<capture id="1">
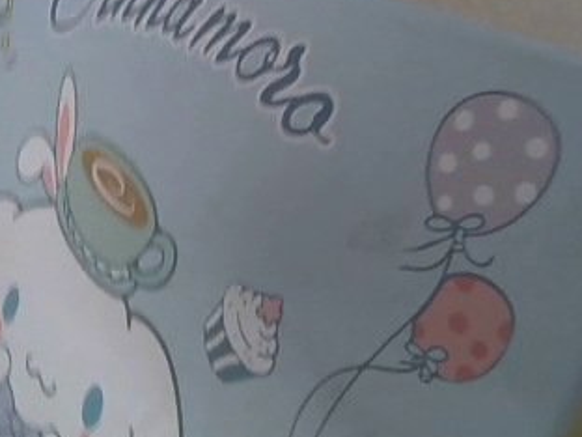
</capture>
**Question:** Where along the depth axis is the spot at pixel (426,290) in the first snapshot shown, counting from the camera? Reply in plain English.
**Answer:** The camera is 0.093 m from the spot at pixel (426,290) in the first snapshot shown.

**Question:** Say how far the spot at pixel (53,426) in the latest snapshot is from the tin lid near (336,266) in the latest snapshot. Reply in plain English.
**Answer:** Close to 0.070 m.

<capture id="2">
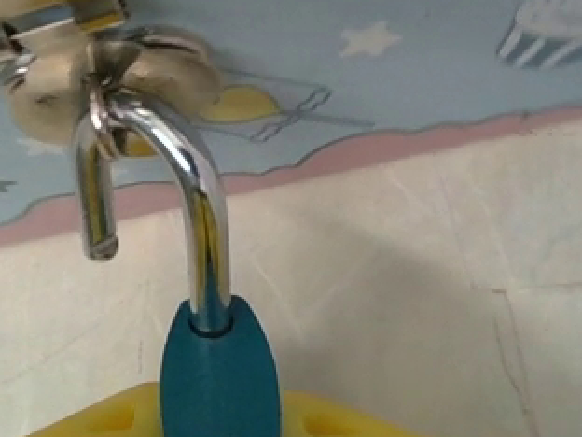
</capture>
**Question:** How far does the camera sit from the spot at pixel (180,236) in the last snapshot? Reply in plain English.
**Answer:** The spot at pixel (180,236) in the last snapshot sits about 0.116 m away.

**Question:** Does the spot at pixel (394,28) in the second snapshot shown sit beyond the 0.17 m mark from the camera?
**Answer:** No.

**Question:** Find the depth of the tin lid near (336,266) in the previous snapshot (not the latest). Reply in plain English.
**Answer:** Roughly 0.101 m.

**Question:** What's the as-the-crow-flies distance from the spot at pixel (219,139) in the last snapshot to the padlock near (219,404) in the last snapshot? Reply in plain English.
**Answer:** Roughly 0.039 m in a straight line.

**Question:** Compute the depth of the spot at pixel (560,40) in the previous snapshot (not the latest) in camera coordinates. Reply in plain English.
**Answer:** Depth: 0.162 m.

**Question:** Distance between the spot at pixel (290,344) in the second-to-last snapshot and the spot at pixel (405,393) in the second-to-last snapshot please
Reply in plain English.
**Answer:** 0.018 m

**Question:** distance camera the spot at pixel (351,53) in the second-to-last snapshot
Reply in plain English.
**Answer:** Roughly 0.104 m from the viewpoint.

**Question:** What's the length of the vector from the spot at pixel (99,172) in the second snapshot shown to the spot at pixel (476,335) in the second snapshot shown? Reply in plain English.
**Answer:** The distance is about 0.057 m.

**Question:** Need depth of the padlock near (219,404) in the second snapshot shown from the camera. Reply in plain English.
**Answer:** Maybe 0.069 m.

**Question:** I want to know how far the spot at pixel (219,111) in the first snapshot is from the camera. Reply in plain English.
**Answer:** It's 0.117 m away.

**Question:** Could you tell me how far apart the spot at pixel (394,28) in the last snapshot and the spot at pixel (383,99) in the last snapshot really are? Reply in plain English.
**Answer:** It comes to 0.016 m.

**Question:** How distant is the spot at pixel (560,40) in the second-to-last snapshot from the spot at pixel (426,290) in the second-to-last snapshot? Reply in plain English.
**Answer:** Just about 0.093 m.

